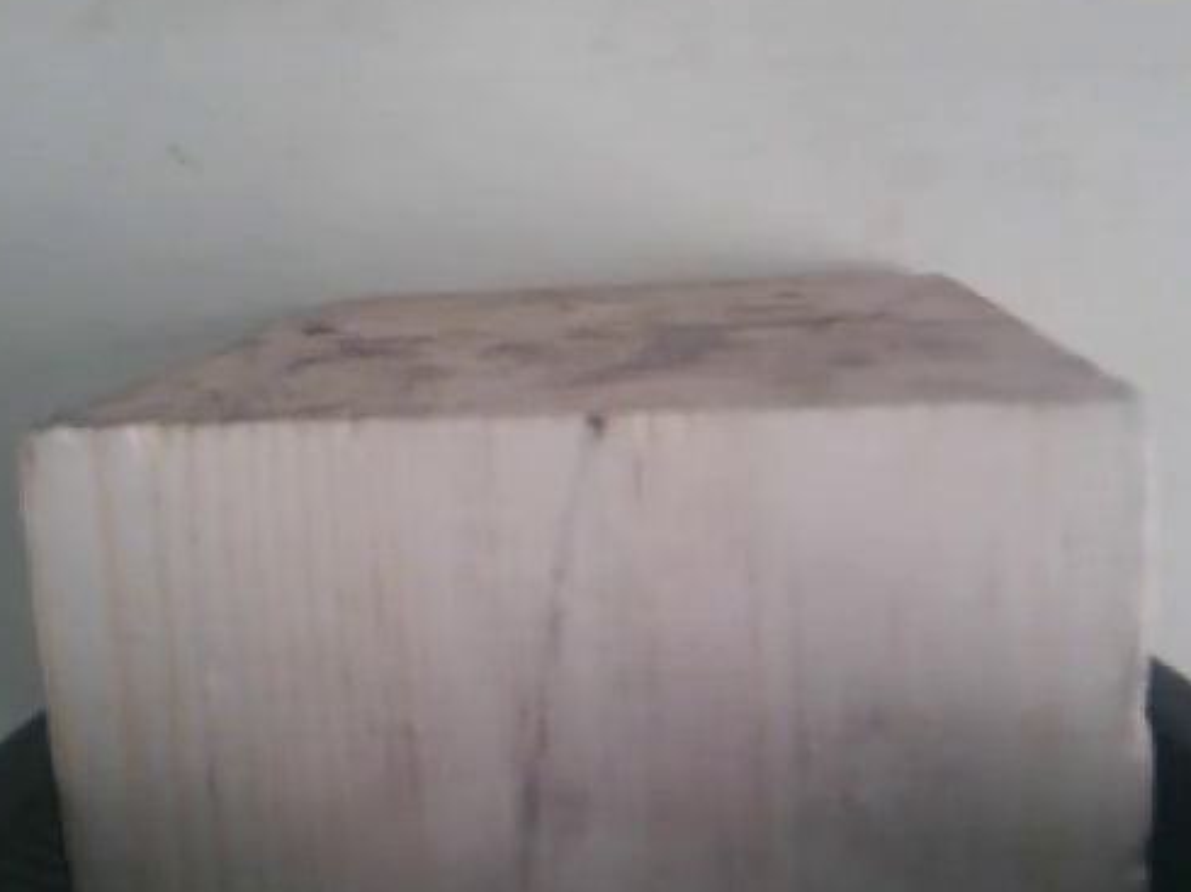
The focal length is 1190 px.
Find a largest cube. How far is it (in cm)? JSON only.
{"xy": [650, 650], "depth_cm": 7.4}
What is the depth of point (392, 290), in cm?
16.5
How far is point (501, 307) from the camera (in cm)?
14.0
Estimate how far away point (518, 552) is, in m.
0.073
